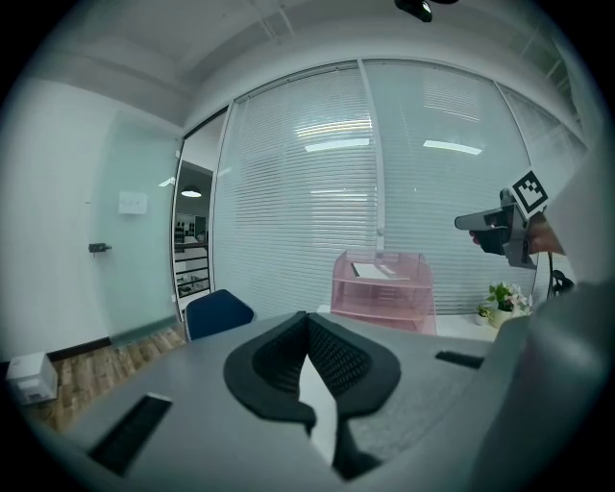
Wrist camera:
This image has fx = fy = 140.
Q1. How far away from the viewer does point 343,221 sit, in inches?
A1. About 26.7 in from the camera.

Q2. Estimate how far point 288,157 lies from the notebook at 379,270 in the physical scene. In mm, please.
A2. roughly 769 mm

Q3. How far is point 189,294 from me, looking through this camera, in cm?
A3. I'd estimate 171.0 cm.

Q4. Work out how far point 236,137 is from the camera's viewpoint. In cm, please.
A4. 92.6 cm, roughly.

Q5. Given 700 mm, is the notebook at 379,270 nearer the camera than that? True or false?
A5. true

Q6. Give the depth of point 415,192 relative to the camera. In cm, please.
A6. 55.5 cm or so.

